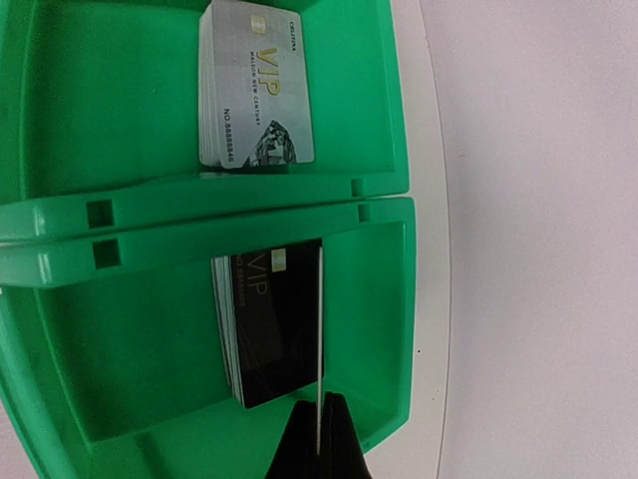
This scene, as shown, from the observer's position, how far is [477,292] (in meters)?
0.341

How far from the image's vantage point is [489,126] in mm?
290

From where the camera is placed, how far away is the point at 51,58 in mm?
110

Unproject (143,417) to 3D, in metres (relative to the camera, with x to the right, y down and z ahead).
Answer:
(-0.089, 0.093, 0.149)

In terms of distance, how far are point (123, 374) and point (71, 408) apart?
3.4cm

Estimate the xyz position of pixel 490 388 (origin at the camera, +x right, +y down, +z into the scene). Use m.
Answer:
(0.211, 0.175, 0.341)

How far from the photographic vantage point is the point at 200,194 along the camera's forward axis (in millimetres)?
90

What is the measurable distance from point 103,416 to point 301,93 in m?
0.197

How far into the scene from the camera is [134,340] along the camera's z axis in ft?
0.479

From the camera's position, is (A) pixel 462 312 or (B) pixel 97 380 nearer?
(B) pixel 97 380

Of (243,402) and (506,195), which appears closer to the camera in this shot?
(243,402)

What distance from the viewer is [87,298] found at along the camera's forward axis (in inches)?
5.15

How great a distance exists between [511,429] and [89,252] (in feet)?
1.472

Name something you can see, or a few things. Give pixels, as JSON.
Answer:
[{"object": "thin card", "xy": [320, 319]}]

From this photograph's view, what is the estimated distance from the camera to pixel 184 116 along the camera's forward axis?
0.156 metres

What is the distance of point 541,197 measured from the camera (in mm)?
265

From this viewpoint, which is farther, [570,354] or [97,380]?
[570,354]

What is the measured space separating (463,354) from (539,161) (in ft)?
0.777
